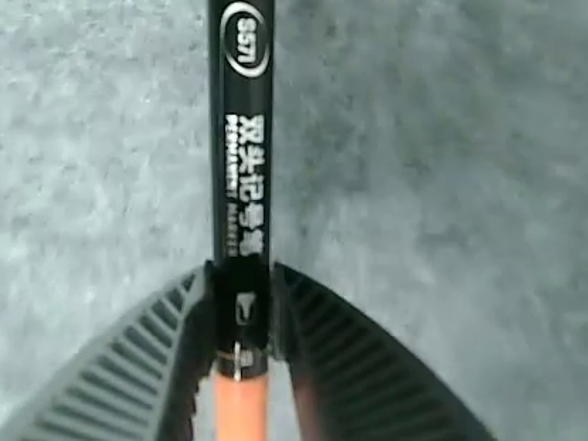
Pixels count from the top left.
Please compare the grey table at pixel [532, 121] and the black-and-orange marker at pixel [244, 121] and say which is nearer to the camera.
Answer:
the black-and-orange marker
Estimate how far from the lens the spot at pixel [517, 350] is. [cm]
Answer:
16.5 centimetres
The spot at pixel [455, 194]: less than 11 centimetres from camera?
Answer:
no
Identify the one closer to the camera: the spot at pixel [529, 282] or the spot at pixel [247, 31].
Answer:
the spot at pixel [247, 31]
